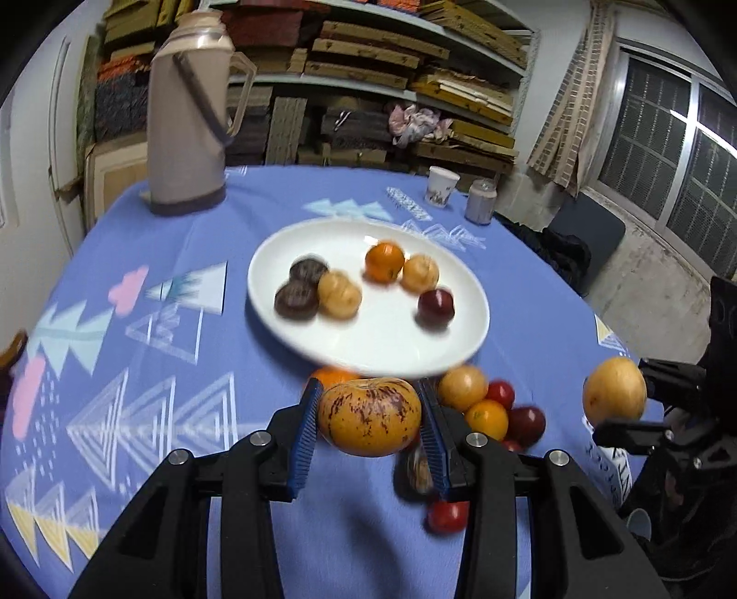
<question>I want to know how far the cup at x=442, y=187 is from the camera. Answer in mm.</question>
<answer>585 mm</answer>
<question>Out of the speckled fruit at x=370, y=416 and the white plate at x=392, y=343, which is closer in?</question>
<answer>the speckled fruit</answer>
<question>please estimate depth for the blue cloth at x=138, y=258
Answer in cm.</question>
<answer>28.9 cm</answer>
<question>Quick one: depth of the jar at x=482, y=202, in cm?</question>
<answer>55.9 cm</answer>
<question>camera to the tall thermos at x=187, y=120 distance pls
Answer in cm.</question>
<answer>29.4 cm</answer>
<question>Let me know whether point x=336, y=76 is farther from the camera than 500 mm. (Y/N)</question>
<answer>Y</answer>
